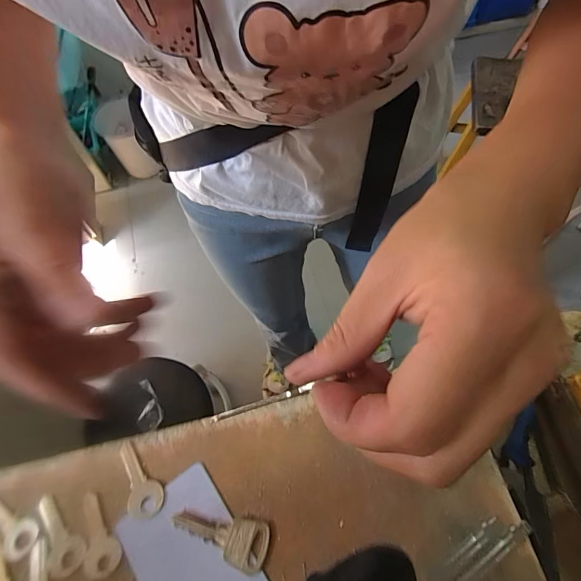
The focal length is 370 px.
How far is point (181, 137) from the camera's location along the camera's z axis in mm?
358

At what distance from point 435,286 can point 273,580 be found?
0.182m

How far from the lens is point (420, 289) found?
0.108m

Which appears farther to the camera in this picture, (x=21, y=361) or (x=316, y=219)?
(x=316, y=219)

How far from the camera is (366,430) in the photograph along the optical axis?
97mm

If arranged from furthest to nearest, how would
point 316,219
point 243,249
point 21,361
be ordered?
1. point 243,249
2. point 316,219
3. point 21,361

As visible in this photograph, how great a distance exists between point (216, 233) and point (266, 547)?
1.157 feet

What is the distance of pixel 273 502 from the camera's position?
0.207 meters

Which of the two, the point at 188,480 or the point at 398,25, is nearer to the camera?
the point at 398,25

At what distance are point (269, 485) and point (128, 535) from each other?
7.8 cm

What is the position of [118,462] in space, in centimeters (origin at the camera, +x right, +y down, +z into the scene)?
(-10.1, 10.1, 22.0)

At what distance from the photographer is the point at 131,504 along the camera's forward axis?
0.208 m

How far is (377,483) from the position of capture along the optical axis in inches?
8.17

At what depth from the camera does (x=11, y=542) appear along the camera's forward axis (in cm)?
20.5

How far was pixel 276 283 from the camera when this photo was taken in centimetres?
58.0

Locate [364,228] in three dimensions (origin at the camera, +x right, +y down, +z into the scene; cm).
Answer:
(8.5, -7.0, 41.6)

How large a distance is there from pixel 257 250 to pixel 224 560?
0.353m

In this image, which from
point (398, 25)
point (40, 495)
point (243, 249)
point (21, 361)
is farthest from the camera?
point (243, 249)

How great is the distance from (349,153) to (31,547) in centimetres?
35.0

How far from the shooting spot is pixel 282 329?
2.454 ft

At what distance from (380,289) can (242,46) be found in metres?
0.141

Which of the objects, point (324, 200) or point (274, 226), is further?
point (274, 226)

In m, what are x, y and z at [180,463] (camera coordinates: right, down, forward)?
(-0.064, 0.101, 0.218)
